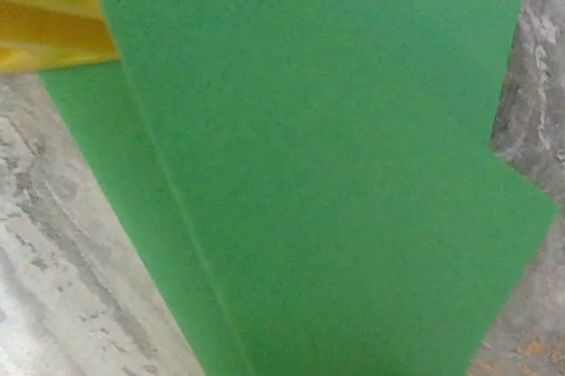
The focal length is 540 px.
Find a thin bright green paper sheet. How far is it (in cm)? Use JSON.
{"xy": [333, 235], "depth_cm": 8.7}
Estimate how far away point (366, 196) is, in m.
0.091
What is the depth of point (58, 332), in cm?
10.5
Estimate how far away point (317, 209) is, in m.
0.085
